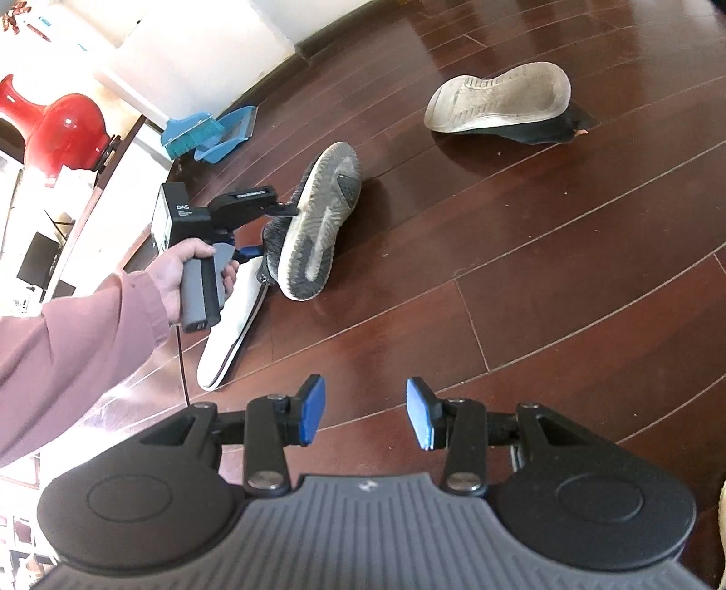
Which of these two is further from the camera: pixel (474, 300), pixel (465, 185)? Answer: Pixel (465, 185)
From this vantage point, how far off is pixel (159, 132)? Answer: 101.2 cm
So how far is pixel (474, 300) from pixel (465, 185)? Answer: 16.8 cm
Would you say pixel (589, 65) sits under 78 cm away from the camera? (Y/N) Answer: Y
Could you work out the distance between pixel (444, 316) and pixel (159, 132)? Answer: 129.6 cm
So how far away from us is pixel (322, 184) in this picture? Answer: 42.0 cm
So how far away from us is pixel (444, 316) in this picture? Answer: 36.4 cm
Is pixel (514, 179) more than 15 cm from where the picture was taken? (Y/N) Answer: Y
